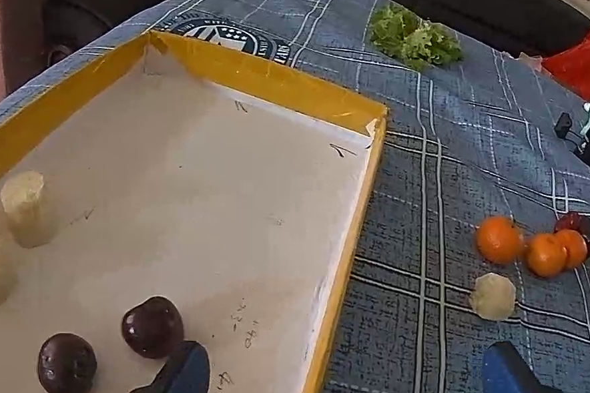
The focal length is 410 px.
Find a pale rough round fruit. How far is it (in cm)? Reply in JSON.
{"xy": [490, 298], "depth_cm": 24.7}
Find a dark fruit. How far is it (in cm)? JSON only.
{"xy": [68, 358], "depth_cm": 13.8}
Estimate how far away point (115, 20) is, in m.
0.99
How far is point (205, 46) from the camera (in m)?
0.31
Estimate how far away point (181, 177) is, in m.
0.26
